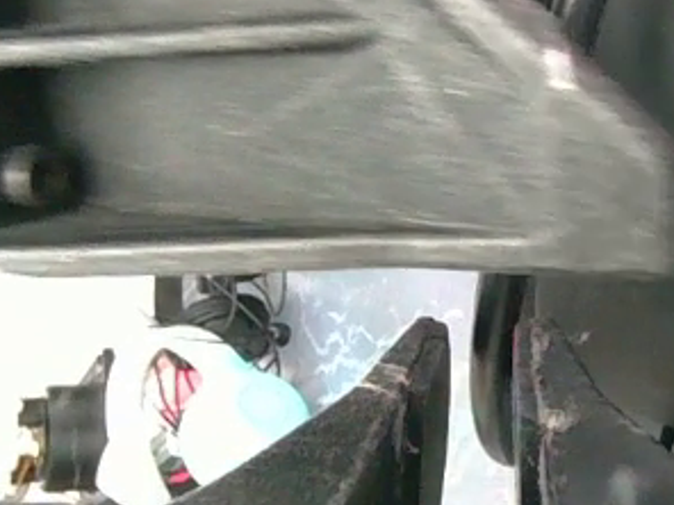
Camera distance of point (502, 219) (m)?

around 0.094 m

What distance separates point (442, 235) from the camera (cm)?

around 9.8 cm

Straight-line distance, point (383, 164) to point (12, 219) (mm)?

around 46 mm

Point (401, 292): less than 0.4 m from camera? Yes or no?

no

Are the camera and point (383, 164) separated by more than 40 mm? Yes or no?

yes

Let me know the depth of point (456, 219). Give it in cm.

around 9.7 cm

